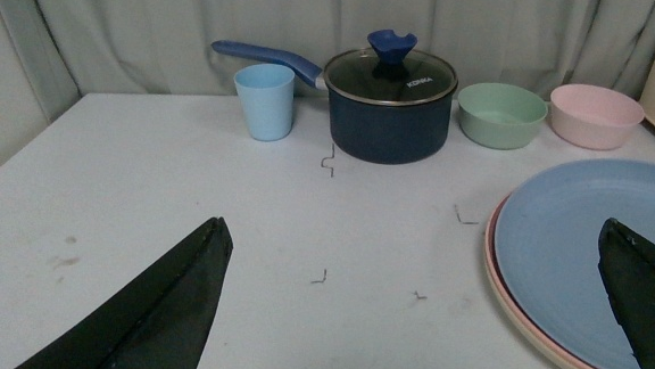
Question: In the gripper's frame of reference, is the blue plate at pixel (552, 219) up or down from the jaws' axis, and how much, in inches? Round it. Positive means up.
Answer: -9

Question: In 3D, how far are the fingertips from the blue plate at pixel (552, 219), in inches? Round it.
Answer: 16

